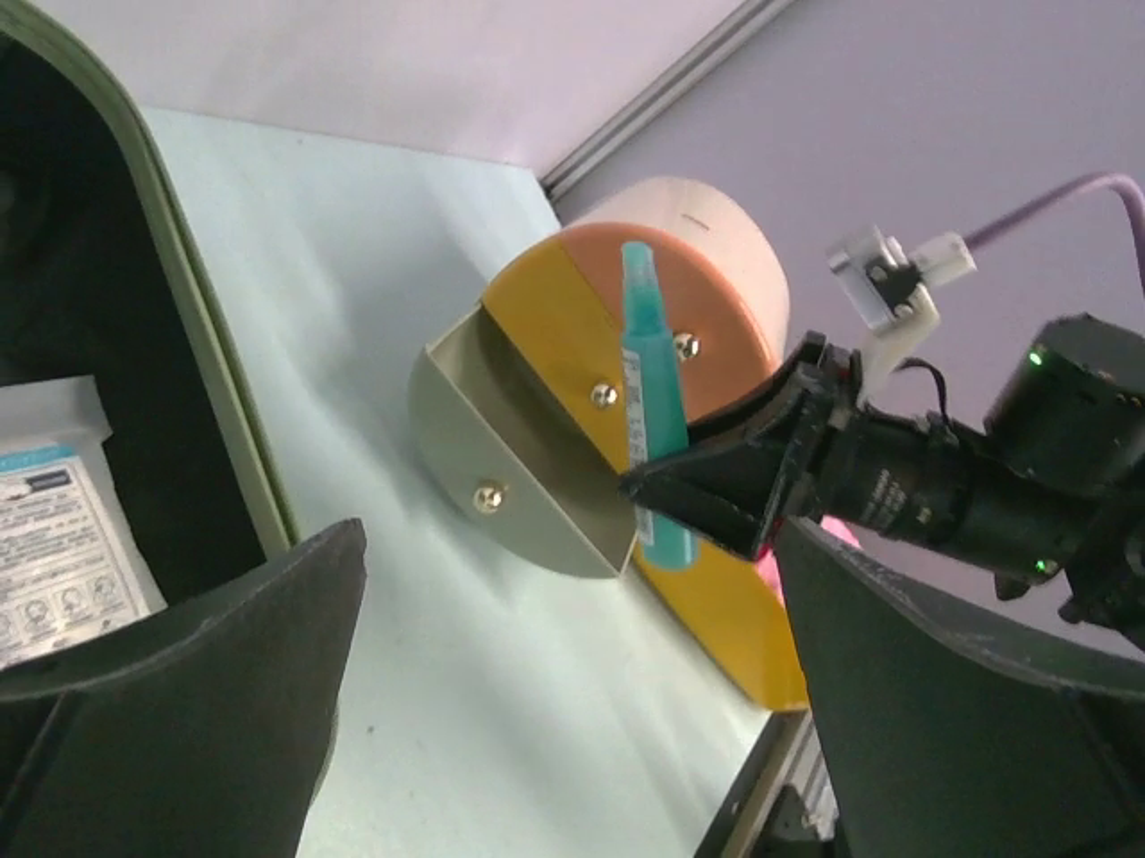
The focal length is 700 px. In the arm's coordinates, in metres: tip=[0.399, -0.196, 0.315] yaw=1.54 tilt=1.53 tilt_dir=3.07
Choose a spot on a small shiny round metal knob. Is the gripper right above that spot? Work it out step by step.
Small shiny round metal knob: at (491, 496)
Where the gripper would land: (112, 750)
Offset right in the picture ≈ 0.165 m
Offset up in the picture ≈ 0.184 m
Picture right, in the arm's axes = (cos(yaw), sin(yaw)) = (cos(1.54), sin(1.54)) = (0.031, 1.000)
Picture up, in the arm's axes = (-sin(yaw), cos(yaw)) = (-1.000, 0.031)
Move = offset right × picture right + offset up × picture up = 0.165 × (0.031, 1.000) + 0.184 × (-1.000, 0.031) = (-0.179, 0.171) m
Target = tip + move = (0.399, -0.196) + (-0.179, 0.171) = (0.220, -0.025) m
Length of the move = √((-0.179)² + 0.171²) = 0.248 m
Lined up (within 0.02 m)? 0.248 ≥ 0.02, so no
